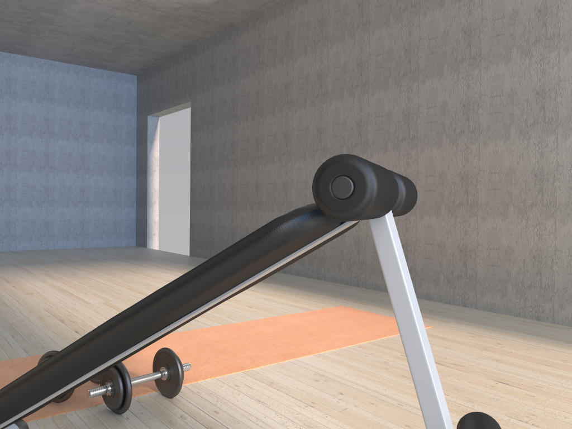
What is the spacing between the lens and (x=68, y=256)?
639cm

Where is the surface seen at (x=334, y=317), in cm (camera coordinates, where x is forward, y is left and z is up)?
(304, -30, -63)

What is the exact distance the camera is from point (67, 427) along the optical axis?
59.5 inches

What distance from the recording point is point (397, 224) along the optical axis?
3.86m

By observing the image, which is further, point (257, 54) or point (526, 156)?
point (257, 54)

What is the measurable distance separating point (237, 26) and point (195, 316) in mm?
5209

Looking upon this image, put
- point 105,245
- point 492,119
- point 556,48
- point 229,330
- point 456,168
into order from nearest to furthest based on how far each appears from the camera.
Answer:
1. point 229,330
2. point 556,48
3. point 492,119
4. point 456,168
5. point 105,245

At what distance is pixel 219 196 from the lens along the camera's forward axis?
5997 millimetres

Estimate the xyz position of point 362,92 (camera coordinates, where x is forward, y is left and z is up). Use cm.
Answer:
(416, -64, 102)

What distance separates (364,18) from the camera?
4.14 m

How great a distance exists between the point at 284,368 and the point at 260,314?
3.37 ft

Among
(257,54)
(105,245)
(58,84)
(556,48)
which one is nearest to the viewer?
(556,48)

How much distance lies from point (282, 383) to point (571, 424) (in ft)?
3.21

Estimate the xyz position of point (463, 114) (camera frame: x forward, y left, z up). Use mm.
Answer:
(3415, -1223, 691)

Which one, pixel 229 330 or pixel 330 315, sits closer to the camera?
pixel 229 330

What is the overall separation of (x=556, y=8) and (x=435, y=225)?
1549 mm

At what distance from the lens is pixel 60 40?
6346 millimetres

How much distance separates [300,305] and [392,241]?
2701mm

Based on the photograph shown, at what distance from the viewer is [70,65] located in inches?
292

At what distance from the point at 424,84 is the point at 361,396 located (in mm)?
2595

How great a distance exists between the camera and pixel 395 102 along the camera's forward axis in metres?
3.88

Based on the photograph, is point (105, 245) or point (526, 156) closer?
point (526, 156)

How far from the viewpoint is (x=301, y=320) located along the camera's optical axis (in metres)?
2.95
